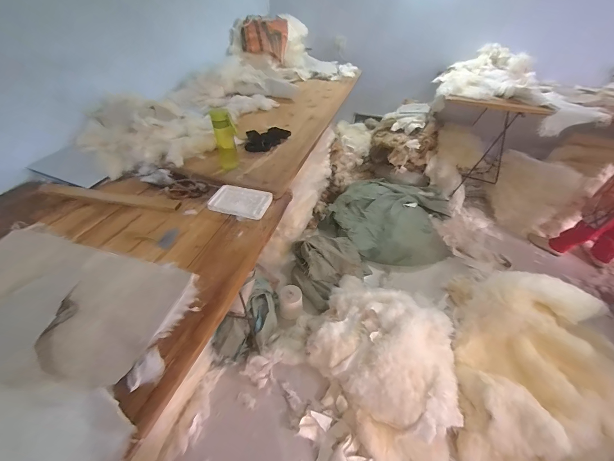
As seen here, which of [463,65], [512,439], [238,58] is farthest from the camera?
[463,65]

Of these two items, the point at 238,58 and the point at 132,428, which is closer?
the point at 132,428

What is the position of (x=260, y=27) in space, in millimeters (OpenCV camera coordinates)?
(-355, -1532, 2015)

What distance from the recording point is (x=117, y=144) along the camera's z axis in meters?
1.074

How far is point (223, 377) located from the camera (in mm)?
1281

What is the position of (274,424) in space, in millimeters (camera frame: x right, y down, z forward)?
(-145, 851, 1173)

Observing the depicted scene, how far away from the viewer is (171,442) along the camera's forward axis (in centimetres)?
109.8

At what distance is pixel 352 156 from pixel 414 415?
2161 millimetres

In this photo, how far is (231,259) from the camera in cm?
69.7

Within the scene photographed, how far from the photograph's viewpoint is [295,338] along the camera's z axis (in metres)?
1.492

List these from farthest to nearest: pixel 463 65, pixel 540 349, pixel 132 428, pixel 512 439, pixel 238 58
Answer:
1. pixel 463 65
2. pixel 238 58
3. pixel 540 349
4. pixel 512 439
5. pixel 132 428

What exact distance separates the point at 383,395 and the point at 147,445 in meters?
0.915

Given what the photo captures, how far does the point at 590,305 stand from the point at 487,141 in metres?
1.566

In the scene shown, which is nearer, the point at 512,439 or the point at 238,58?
the point at 512,439

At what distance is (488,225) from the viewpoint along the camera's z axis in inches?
88.58

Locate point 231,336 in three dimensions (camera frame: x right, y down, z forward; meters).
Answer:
(-0.369, 0.519, 1.301)

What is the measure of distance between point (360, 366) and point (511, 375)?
722 millimetres

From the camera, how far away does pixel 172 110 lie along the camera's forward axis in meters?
1.245

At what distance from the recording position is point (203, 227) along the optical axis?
2.670ft

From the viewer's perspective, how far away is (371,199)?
2073mm

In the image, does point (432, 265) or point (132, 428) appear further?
point (432, 265)

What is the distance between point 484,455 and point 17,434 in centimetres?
150.4

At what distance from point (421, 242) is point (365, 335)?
3.455ft
